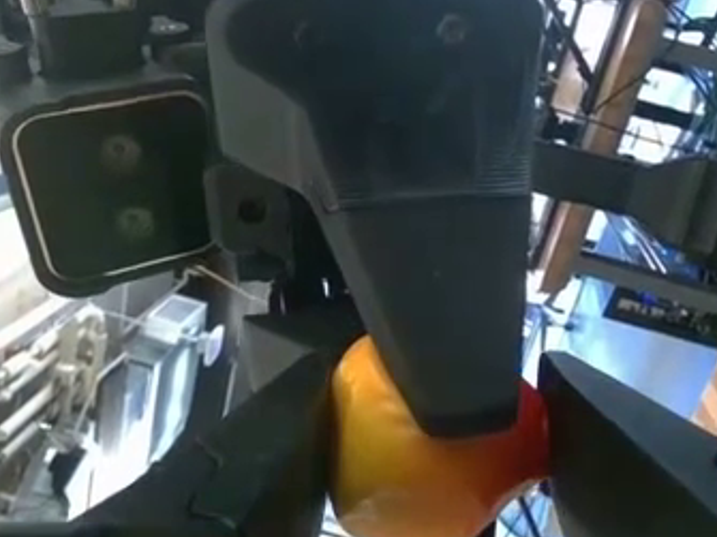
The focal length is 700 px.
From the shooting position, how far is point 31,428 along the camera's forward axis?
377.3cm

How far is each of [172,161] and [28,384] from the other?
13.082ft

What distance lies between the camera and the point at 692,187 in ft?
1.558

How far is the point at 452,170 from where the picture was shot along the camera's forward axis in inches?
3.94

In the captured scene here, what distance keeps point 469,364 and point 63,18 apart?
0.125 metres

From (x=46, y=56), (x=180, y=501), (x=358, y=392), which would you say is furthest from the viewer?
(x=46, y=56)

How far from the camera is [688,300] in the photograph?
1818mm

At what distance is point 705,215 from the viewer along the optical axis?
475 mm

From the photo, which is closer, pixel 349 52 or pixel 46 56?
pixel 349 52

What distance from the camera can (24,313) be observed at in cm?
363.8

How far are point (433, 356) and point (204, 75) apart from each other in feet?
0.346

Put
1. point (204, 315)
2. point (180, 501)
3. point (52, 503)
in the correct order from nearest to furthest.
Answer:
point (180, 501)
point (52, 503)
point (204, 315)

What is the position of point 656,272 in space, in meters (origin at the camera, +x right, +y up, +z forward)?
(0.811, -0.011, 1.859)

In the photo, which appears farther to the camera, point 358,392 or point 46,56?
point 46,56

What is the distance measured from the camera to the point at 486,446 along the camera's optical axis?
8.7 centimetres

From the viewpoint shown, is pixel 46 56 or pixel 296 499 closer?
pixel 296 499

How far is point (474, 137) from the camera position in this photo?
10.3cm

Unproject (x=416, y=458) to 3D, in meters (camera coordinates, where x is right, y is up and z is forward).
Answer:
(0.007, -0.024, 0.086)

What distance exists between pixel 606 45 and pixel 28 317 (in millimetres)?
3089

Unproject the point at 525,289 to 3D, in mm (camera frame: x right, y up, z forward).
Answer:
(22, -3, 90)

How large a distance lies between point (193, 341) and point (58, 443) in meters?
1.306

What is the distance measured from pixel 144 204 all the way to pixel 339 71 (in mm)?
79

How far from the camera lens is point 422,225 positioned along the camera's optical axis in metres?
0.095
